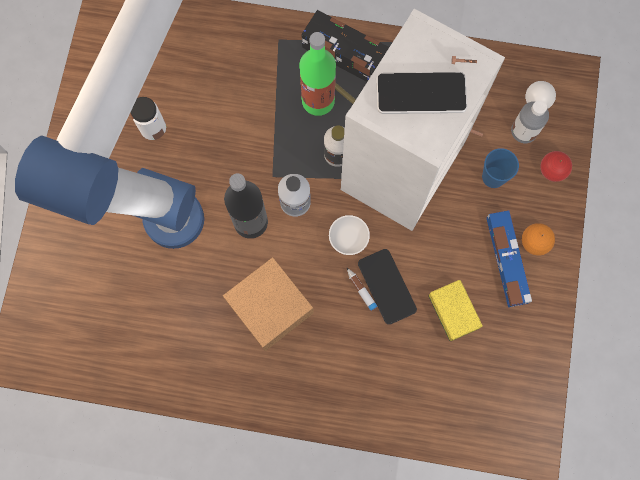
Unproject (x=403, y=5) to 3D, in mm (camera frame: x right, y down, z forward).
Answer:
(288, -808, 2876)

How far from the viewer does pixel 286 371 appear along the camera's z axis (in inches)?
70.10

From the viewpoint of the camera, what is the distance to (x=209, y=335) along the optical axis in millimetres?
1799

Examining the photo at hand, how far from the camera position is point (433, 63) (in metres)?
1.471

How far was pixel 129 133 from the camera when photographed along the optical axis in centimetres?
190.9

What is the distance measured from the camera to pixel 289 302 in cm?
173.8

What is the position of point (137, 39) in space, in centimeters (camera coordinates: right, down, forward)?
(-27.5, -30.2, 125.6)

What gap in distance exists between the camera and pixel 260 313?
173.3 centimetres

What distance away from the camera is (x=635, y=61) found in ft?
9.261

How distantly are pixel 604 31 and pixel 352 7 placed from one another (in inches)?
34.04

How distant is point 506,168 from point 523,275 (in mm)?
245

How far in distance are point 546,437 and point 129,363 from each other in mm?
895

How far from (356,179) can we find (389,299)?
0.274 metres

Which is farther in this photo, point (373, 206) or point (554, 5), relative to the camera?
point (554, 5)

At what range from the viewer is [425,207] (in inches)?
72.85

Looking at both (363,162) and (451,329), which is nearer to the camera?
(363,162)

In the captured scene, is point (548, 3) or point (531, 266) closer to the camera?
point (531, 266)
